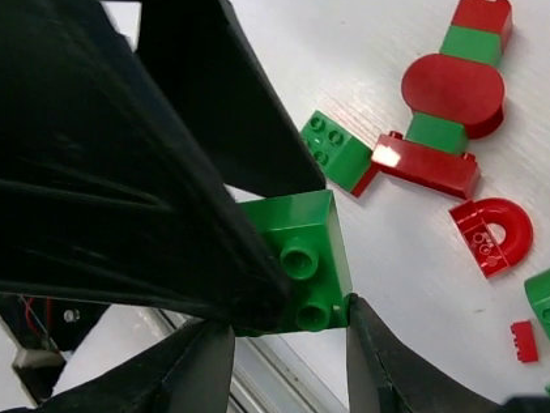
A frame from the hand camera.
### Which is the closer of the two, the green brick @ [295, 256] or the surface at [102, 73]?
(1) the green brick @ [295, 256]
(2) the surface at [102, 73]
2

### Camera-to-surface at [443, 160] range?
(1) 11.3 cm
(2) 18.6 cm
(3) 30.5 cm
3

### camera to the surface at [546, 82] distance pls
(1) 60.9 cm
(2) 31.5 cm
2

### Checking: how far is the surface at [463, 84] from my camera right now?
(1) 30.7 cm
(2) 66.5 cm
1

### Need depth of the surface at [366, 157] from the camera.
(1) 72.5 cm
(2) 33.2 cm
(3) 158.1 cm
2

